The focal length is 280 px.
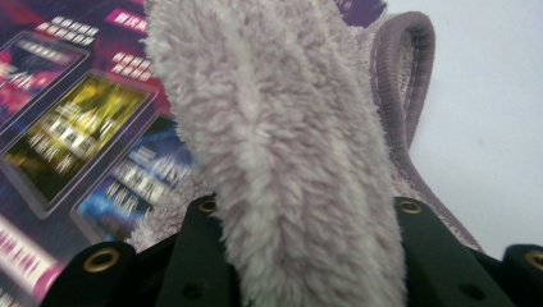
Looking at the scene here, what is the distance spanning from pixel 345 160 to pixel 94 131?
0.377ft

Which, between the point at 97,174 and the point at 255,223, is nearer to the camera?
the point at 255,223

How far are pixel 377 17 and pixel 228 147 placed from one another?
5.29 inches

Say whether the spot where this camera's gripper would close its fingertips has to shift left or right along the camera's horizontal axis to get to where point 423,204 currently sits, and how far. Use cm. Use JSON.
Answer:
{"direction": "right", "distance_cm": 3.5}

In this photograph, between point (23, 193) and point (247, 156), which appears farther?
point (23, 193)

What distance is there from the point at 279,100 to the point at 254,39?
22 millimetres

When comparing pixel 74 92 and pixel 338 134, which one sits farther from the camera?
pixel 74 92

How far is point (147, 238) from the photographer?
0.306 ft

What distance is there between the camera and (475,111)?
0.455 feet

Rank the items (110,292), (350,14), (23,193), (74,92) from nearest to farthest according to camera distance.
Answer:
(110,292) < (23,193) < (74,92) < (350,14)

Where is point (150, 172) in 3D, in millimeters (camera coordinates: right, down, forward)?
(-51, 8, 117)

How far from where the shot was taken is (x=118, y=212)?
0.110m

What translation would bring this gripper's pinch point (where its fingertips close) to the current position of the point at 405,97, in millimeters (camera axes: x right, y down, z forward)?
(53, -32, 15)

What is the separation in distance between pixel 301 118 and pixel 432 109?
0.100 meters

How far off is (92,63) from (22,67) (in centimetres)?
3.5

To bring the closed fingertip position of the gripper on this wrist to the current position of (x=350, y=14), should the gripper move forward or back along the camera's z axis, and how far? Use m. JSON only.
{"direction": "forward", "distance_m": 0.043}

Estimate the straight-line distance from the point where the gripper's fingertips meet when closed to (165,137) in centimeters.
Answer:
5.8

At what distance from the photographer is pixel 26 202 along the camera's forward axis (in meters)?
0.112

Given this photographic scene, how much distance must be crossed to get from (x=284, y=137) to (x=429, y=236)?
42 mm

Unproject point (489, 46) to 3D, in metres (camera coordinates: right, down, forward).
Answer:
(0.124, -0.061, 0.157)

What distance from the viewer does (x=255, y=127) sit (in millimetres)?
67

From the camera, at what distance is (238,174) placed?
65 millimetres

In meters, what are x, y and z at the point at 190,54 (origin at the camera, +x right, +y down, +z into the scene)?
(-0.024, -0.030, 0.083)

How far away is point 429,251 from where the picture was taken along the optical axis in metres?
0.061

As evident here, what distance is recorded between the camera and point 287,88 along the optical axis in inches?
2.86

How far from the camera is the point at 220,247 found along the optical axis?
0.064 m

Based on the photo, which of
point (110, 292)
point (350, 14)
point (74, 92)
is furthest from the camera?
point (350, 14)
